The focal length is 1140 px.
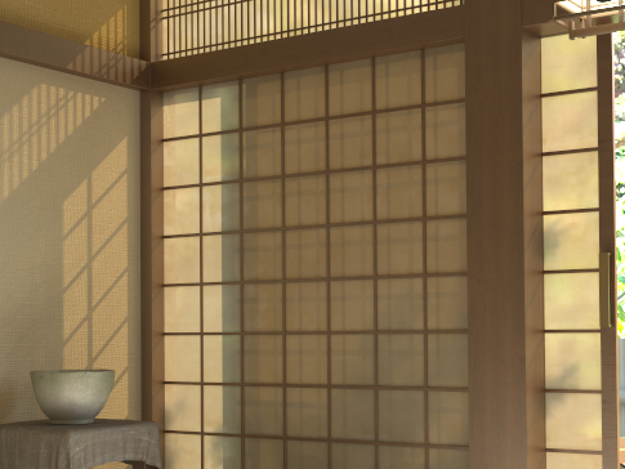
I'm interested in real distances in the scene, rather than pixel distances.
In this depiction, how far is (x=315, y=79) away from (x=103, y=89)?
42.8 inches

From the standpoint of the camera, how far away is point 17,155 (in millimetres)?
5233

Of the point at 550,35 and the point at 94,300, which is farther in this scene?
the point at 94,300

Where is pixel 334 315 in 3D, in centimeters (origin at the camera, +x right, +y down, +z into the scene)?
(10, 37, 528)

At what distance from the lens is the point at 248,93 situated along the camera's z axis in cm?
566

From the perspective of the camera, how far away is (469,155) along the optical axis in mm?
4842

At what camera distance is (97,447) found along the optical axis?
182 inches

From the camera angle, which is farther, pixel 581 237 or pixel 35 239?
pixel 35 239

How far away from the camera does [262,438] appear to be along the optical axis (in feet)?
18.0

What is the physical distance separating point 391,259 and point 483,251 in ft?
1.68

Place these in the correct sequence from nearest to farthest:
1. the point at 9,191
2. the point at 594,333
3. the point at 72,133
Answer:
1. the point at 594,333
2. the point at 9,191
3. the point at 72,133

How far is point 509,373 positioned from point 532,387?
4.6 inches

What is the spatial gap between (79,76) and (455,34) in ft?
6.10

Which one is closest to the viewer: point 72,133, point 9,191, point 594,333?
point 594,333

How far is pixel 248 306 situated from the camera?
557 cm

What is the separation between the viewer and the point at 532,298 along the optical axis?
15.5 feet

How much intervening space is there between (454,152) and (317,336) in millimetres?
1077

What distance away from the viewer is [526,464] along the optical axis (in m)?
4.60

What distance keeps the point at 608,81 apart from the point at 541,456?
157 cm

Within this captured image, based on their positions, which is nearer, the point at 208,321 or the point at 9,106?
the point at 9,106

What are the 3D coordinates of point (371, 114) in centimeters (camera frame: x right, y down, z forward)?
(27, -54, 523)

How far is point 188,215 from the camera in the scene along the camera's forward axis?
19.1 ft

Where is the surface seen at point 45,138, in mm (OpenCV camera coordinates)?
(-1247, -446, 5383)
